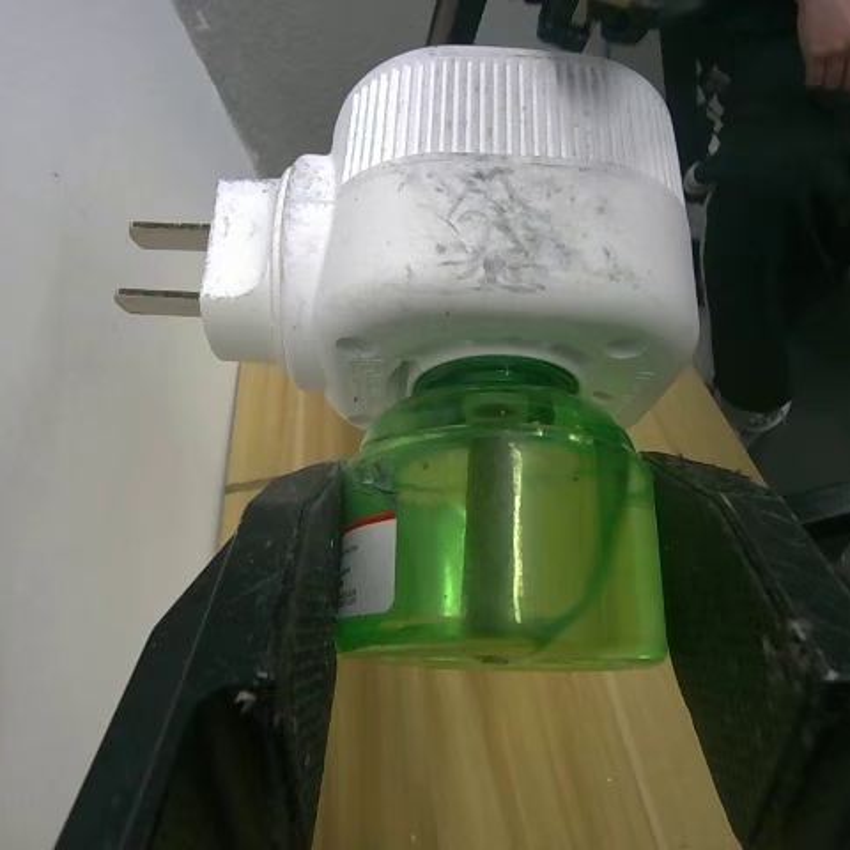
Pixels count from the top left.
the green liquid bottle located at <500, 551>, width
About 3.7 centimeters.
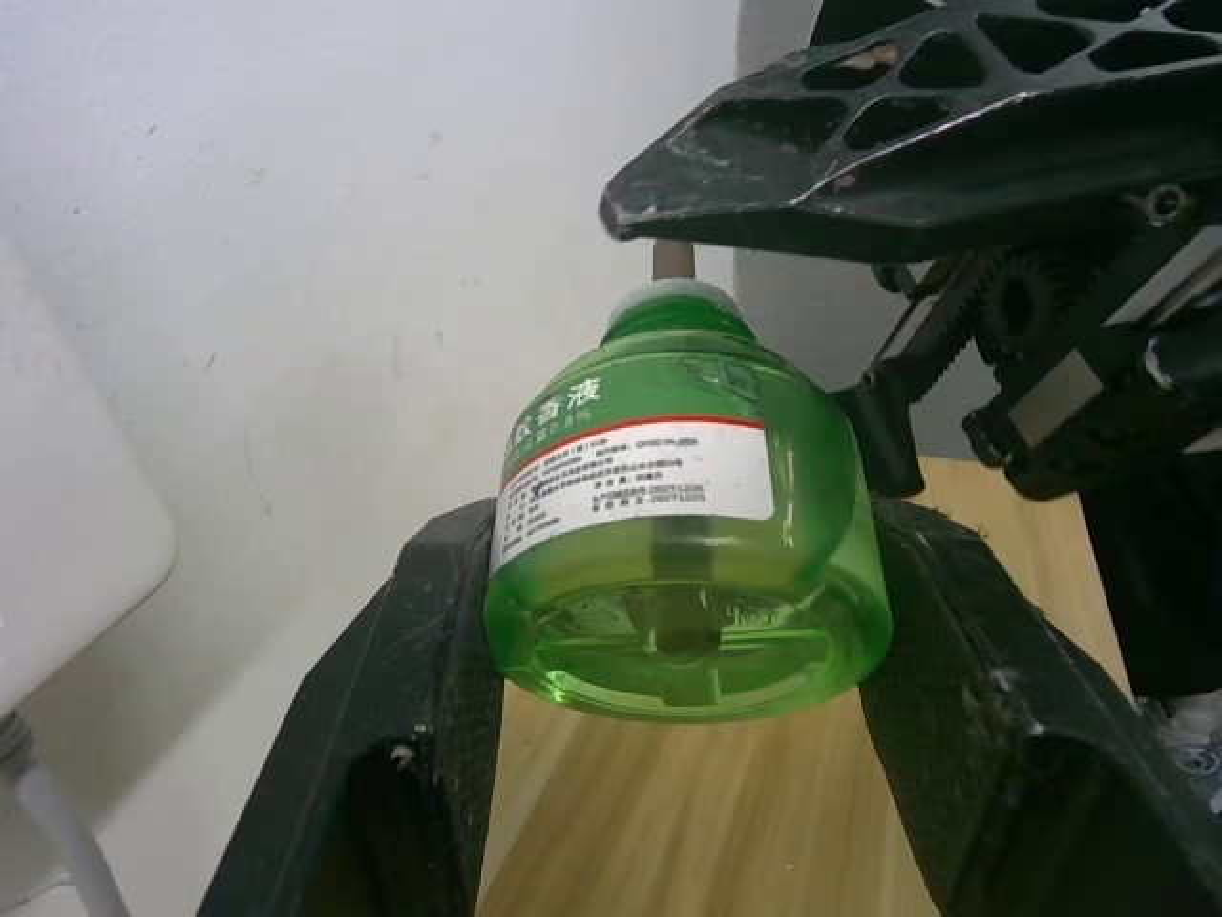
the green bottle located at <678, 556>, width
About 3.9 centimeters.
